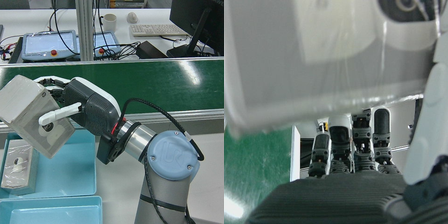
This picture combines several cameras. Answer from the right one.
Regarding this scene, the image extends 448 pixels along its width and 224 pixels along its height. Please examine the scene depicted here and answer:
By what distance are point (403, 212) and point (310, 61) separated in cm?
7.2

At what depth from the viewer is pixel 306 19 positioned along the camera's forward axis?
0.301ft

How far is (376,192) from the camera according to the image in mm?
102

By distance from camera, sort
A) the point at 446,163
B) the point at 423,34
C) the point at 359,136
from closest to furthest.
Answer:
the point at 446,163
the point at 423,34
the point at 359,136

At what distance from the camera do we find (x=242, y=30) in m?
0.091

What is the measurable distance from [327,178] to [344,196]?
2.0 cm

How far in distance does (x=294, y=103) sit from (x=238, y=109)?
0.024 metres

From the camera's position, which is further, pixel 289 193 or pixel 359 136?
pixel 359 136

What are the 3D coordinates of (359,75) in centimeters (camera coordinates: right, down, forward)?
(1.0, -1.7, 9.8)

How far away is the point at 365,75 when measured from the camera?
98 millimetres

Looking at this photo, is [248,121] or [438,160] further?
[248,121]

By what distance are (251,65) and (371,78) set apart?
0.053 m

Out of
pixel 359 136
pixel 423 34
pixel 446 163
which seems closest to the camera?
pixel 446 163

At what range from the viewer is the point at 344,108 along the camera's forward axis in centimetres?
10.2

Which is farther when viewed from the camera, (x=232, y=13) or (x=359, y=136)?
(x=359, y=136)

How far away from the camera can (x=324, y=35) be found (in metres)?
0.093

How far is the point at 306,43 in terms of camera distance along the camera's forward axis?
0.305 feet

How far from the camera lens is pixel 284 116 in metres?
0.098

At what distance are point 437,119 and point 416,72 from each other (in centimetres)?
3.0

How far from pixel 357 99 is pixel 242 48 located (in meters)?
0.055

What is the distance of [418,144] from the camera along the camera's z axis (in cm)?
8.3

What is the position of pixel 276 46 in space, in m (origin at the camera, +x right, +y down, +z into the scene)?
(-0.025, -0.028, 0.093)

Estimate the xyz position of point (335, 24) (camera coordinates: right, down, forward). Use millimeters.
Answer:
(0, -37, 92)
